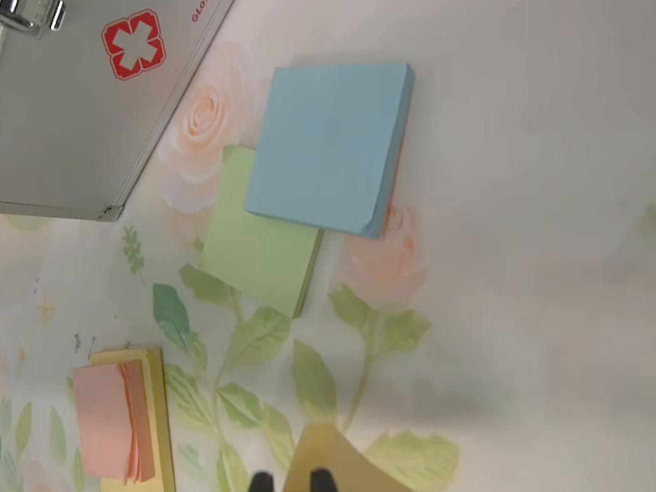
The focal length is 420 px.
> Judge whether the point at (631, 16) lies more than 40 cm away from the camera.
no
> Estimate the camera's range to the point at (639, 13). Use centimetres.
Approximately 17.5 cm.
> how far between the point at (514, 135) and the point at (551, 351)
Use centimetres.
That's roughly 8.9 cm.
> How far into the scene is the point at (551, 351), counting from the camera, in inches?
Roughly 7.4 in.
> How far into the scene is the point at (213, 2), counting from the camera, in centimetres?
That's 25.9 cm.
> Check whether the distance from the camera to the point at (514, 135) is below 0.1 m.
no
